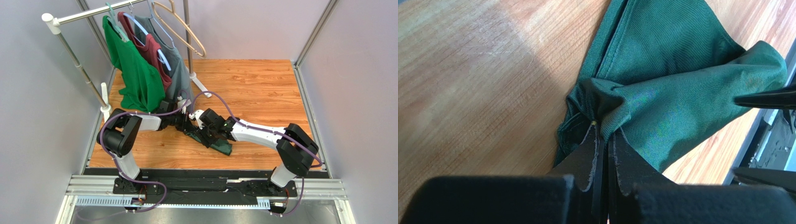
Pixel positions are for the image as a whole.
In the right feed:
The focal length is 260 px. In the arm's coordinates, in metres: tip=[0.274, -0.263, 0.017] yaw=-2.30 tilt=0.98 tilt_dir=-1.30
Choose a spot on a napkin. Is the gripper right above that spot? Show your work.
Napkin: at (666, 51)
Going straight down, the gripper lands at: (594, 125)
Gap right in the image ≈ 0.064 m
Gap up in the image ≈ 0.048 m
Image right, in the arm's axes = (cos(yaw), sin(yaw)) = (cos(-2.30), sin(-2.30)) = (-0.666, -0.746)
Image up, in the arm's axes = (-sin(yaw), cos(yaw)) = (0.746, -0.666)
Move = gap right × image right + gap up × image up = 0.064 × (-0.666, -0.746) + 0.048 × (0.746, -0.666) = (-0.007, -0.080) m
Target = tip + move = (0.274, -0.263) + (-0.007, -0.080) = (0.267, -0.343) m
Distance to move = √((-0.007)² + (-0.080)²) = 0.080 m
Lined up (within 0.02 m)? 0.080 ≥ 0.02, so no
